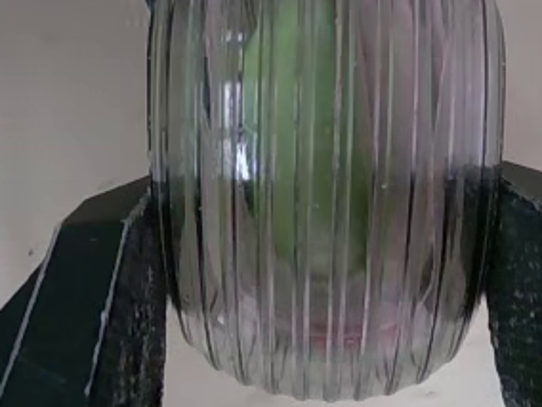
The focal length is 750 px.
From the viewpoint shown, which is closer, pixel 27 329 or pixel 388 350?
pixel 27 329

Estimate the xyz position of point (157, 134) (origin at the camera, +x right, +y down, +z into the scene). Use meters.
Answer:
(-0.014, -0.008, 0.089)

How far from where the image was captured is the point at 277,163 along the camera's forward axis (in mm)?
81

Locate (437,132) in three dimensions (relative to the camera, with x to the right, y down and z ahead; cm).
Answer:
(1.8, -0.8, 8.2)

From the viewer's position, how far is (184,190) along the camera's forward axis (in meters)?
0.087

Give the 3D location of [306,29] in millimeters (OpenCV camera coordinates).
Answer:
(4, -19, 79)

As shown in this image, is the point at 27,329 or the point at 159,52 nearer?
the point at 27,329

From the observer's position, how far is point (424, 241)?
8.4 centimetres

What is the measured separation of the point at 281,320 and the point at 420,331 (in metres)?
0.017

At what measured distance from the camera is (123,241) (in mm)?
74

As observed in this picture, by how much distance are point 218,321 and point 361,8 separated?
0.131ft

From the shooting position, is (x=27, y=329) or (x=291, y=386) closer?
(x=27, y=329)

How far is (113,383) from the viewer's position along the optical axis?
2.68 inches

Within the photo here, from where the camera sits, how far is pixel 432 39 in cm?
8.1

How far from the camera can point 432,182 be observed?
8.3cm

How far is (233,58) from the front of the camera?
0.082 m

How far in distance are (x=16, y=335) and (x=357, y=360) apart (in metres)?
0.041

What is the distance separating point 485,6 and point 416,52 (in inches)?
0.49

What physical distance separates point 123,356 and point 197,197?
2.2cm

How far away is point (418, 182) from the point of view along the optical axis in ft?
0.270

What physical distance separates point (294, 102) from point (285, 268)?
1.9 centimetres
